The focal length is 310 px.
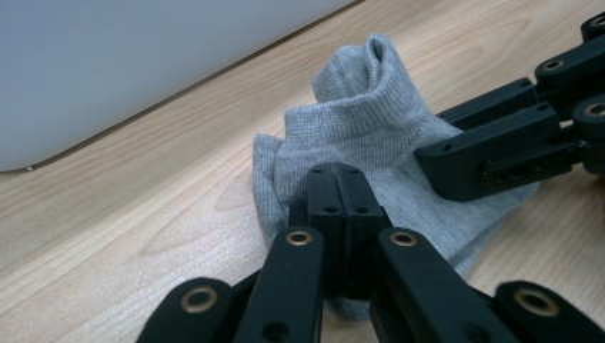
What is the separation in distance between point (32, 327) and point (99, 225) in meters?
0.037

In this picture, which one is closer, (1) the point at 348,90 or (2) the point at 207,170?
(1) the point at 348,90

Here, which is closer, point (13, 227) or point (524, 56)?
point (13, 227)

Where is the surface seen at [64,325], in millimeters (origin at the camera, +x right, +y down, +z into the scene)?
(-78, 50, 101)

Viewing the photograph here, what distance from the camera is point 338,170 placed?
0.092m

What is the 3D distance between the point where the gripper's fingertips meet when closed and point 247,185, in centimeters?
3.7

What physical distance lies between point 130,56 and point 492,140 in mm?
138

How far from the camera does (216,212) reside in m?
0.123

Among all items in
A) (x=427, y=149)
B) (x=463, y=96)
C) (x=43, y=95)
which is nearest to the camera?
(x=427, y=149)

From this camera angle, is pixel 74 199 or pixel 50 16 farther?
pixel 74 199

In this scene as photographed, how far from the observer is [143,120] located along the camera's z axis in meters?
0.152

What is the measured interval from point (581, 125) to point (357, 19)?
15.1cm

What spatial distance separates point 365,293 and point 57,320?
102 millimetres

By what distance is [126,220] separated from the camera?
122 mm

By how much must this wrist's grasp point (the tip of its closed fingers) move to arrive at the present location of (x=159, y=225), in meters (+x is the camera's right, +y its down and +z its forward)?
(-0.066, 0.013, 0.007)

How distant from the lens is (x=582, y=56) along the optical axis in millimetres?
93

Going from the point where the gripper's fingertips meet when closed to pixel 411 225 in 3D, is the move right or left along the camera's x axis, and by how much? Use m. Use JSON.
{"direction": "right", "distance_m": 0.024}

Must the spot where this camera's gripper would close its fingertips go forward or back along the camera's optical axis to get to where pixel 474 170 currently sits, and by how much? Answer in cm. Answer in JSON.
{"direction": "back", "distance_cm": 2.1}

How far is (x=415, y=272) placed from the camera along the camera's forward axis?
5.4 cm

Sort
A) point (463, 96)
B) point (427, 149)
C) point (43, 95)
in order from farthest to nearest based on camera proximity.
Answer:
point (463, 96), point (43, 95), point (427, 149)

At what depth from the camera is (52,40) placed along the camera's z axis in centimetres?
10.8

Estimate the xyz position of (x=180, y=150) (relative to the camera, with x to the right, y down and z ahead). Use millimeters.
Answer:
(-56, -10, 141)

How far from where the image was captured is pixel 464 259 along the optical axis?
9.9 centimetres

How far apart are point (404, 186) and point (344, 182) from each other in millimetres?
28

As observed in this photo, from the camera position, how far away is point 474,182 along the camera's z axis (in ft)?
0.310

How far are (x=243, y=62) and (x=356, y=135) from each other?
0.105m

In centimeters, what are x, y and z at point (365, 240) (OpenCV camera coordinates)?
(1.4, 1.6, 7.1)
